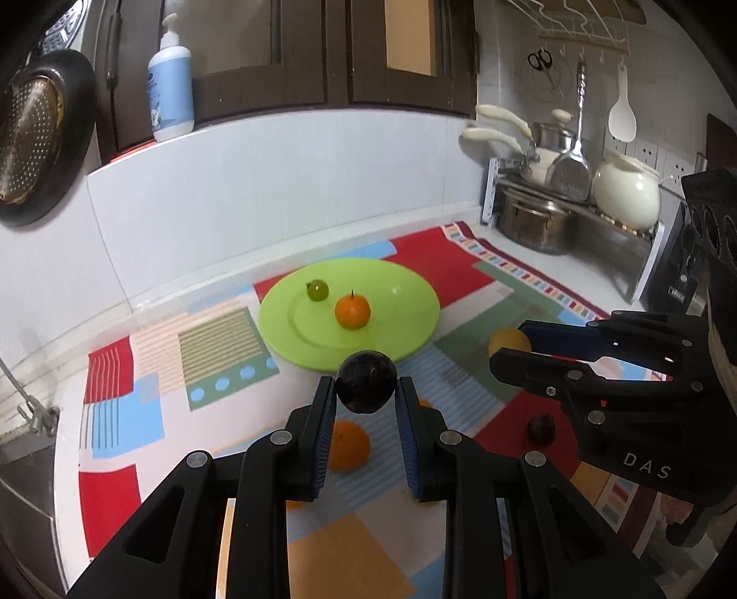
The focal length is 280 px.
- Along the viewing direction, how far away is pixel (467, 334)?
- 31 cm
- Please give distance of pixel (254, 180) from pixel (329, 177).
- 11 cm
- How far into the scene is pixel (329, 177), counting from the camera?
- 38 cm
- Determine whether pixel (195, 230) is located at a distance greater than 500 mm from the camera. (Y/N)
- N
